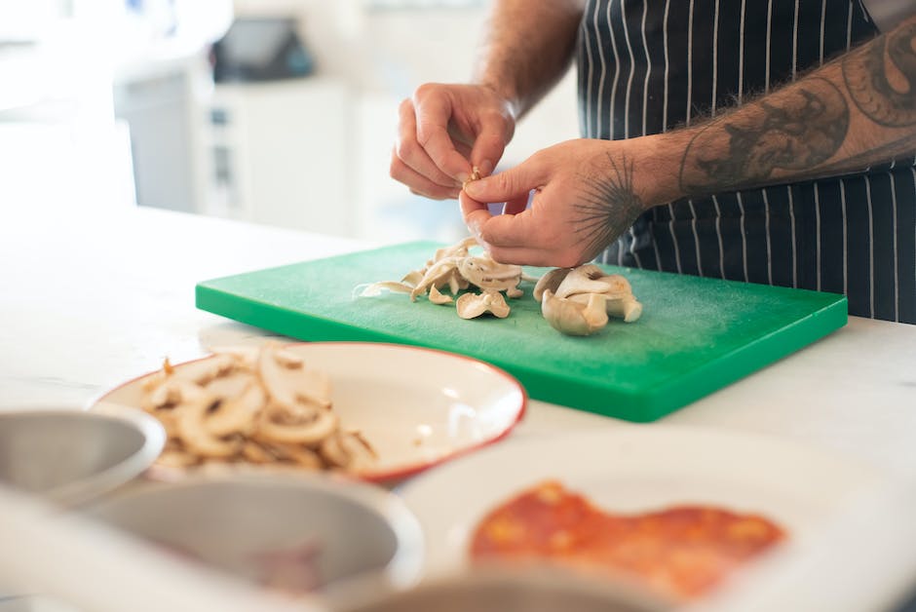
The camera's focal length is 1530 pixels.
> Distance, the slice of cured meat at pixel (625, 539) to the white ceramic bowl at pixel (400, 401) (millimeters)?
258 millimeters
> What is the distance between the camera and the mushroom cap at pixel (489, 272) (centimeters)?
118.8 centimeters
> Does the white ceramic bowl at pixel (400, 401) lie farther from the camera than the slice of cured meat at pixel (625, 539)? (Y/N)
Y
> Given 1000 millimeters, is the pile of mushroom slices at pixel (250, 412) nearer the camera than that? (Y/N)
Y
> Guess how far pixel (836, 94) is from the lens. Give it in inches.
46.0 inches
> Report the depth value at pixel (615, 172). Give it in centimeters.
116.9 centimeters
